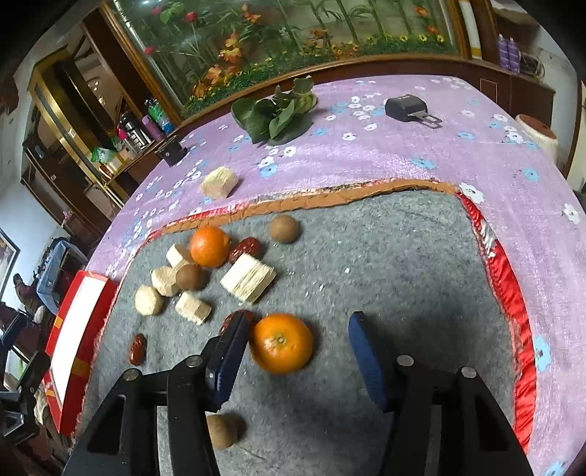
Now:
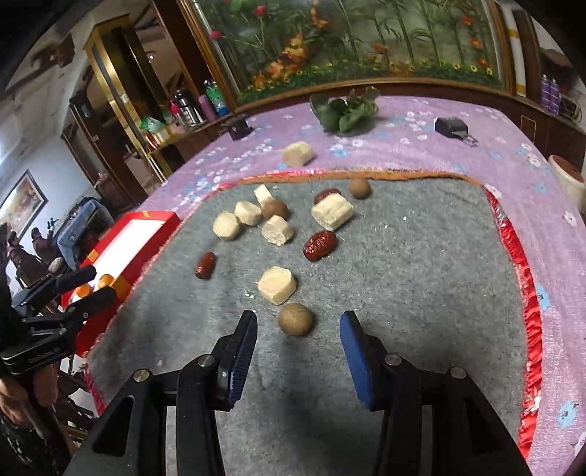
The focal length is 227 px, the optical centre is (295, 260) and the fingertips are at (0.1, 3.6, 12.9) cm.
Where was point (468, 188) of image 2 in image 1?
[438, 201]
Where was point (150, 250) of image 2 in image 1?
[97, 321]
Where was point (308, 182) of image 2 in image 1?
[229, 225]
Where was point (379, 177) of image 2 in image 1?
[312, 205]
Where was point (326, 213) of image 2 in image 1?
[235, 288]
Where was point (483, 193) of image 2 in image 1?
[460, 207]
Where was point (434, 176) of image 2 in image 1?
[388, 190]
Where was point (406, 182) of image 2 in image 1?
[348, 206]
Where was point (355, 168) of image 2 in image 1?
[281, 194]
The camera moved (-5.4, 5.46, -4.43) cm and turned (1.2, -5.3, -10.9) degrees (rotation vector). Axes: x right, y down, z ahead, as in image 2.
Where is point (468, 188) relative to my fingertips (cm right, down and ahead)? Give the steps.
In image 1: (438, 201)
Lens distortion: too large to triangulate
Depth by eye: about 17.0 cm
Right of the camera: about 17.6 cm
Down from the camera: about -7.4 cm
From the fingertips = (right, down, depth) - fingertips = (17.6, -7.4, 17.0) - (0.1, 3.6, 12.9) = (17.5, -11.0, 4.1) cm
Is that point where the fingertips would close? no
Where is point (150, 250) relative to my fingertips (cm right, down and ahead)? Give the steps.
In image 1: (97, 321)
Lens distortion: too large to triangulate
Depth by eye: about 27.0 cm
Right of the camera: about -20.2 cm
Down from the camera: about -1.5 cm
From the fingertips = (right, down, depth) - fingertips = (-20.2, -1.5, 27.0) - (0.1, 3.6, 12.9) = (-20.3, -5.1, 14.1) cm
Is that point where the fingertips would close? no
